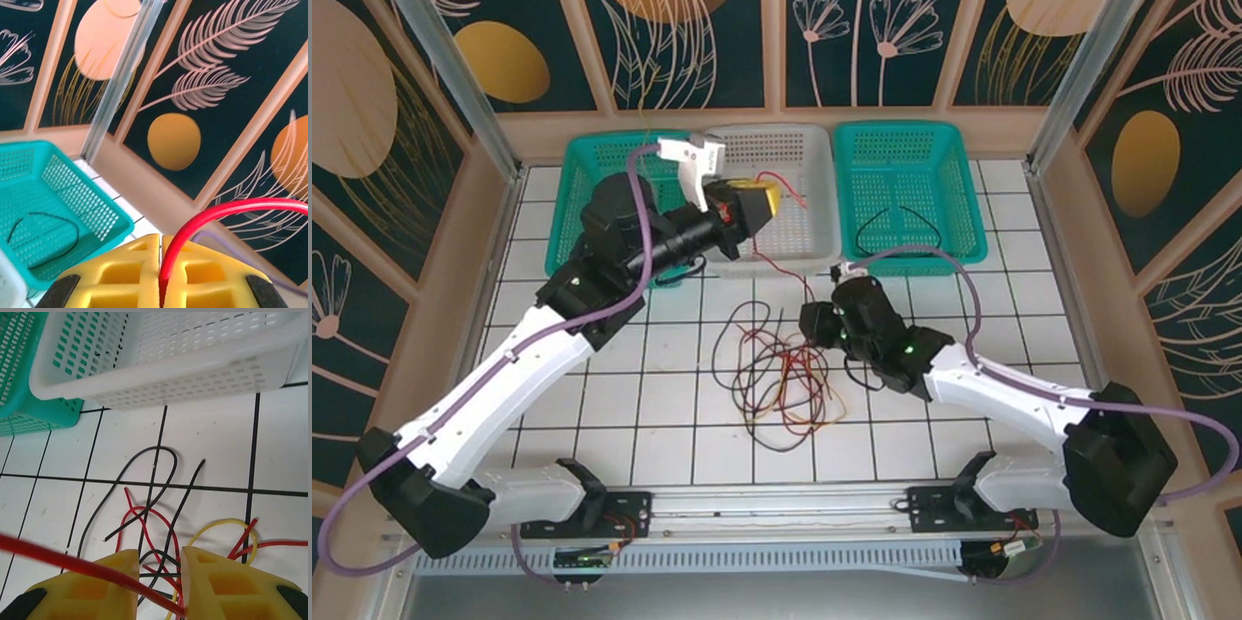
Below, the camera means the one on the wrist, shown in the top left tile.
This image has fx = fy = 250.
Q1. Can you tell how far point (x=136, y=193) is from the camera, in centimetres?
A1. About 87 cm.

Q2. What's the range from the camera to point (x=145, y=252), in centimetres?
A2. About 8 cm.

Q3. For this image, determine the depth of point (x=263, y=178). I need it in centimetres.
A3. About 66 cm.

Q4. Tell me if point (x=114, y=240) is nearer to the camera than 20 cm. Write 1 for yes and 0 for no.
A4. 0

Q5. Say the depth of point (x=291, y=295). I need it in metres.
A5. About 0.67 m.

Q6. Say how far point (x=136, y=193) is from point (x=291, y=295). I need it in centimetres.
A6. About 53 cm.

